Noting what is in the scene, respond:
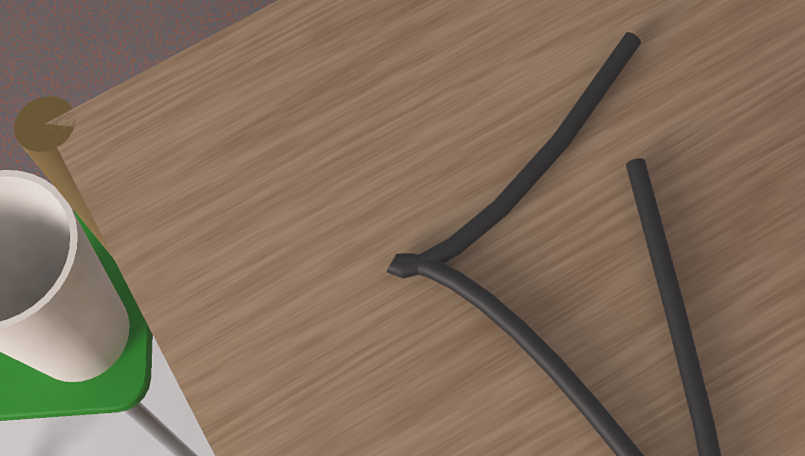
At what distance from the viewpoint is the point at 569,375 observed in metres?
0.333

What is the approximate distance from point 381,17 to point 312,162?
0.178 feet

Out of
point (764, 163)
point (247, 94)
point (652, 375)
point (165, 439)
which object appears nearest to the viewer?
point (652, 375)

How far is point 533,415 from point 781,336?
7.2cm

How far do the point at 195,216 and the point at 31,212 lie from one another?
0.663 feet

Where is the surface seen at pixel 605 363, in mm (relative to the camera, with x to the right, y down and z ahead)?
(56, 37, 339)

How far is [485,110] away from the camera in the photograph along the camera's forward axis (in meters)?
0.373

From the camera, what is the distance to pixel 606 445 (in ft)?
1.083

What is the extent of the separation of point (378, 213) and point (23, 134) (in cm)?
11.6

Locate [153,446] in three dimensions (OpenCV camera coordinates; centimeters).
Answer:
(-16.6, 14.5, 81.9)

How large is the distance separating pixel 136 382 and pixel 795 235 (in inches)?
13.67

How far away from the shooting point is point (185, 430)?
2.694 feet

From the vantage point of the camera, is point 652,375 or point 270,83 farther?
point 270,83

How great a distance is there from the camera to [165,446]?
0.682 meters

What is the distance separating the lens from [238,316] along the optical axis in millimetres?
354

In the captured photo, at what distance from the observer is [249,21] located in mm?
394

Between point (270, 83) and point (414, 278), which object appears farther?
point (270, 83)

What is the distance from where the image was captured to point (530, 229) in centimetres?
35.7

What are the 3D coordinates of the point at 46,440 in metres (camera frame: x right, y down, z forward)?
(-0.239, 0.142, 0.827)

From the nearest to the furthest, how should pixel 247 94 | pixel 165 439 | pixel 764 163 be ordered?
pixel 764 163
pixel 247 94
pixel 165 439

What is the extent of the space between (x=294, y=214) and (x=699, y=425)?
0.130m

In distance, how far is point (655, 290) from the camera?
34.6 cm

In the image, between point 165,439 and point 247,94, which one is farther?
point 165,439
